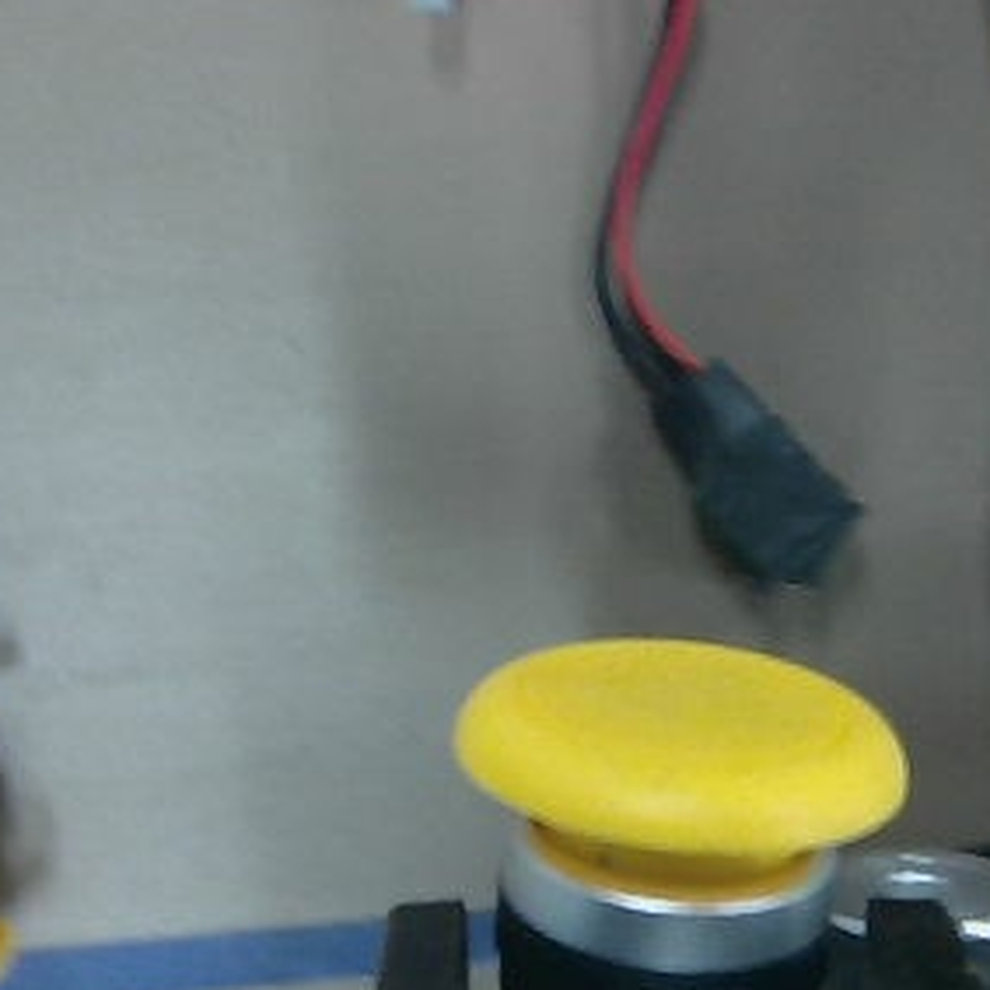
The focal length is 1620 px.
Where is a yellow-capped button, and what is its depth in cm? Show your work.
Position in the image: (704, 750)
Endpoints: (460, 719), (904, 778)
Apparent size = sqrt((904 - 460)**2 + (778 - 719)**2) = 448 px
Actual size ~ 3.9 cm
Distance = focal length * actual size / apparent size = 1620 * 3.9 / 448 = 14.1 cm
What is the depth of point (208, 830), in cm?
26.7
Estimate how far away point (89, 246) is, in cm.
25.8
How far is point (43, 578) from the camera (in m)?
0.262
